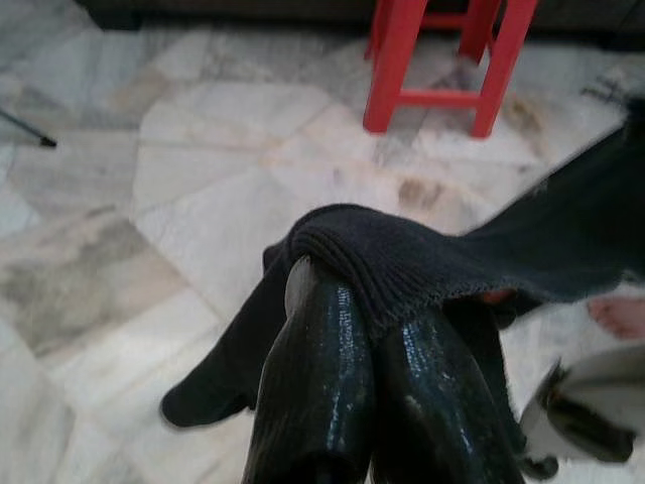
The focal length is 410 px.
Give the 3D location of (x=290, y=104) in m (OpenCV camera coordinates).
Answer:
(-0.098, -0.368, 1.090)

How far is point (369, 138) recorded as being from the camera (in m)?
1.054

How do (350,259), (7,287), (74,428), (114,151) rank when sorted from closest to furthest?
(350,259)
(74,428)
(7,287)
(114,151)

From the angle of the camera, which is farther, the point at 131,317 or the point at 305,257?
the point at 131,317

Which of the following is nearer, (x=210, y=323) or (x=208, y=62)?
(x=210, y=323)

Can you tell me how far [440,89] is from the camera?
1.178 m

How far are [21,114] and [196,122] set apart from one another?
45.3 cm

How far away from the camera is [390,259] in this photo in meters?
0.070

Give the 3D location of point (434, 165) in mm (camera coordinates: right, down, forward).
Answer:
(278, -194, 1045)

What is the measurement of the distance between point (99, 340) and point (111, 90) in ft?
2.264

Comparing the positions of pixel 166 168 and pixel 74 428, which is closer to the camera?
pixel 74 428

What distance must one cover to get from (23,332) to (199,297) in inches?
13.43

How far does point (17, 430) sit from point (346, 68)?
1.121 meters

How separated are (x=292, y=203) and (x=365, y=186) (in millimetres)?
182

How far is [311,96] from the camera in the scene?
1.108m

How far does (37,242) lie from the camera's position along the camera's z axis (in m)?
0.881

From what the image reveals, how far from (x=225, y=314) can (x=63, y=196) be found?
492 mm

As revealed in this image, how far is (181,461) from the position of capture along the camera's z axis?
2.280ft

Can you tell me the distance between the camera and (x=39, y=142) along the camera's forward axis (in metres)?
0.996

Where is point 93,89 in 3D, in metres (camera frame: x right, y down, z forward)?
(-0.635, -0.412, 1.092)

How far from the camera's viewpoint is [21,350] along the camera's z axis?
77.4 centimetres

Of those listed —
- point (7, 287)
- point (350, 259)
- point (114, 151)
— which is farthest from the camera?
point (114, 151)

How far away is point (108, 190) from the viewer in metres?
0.946
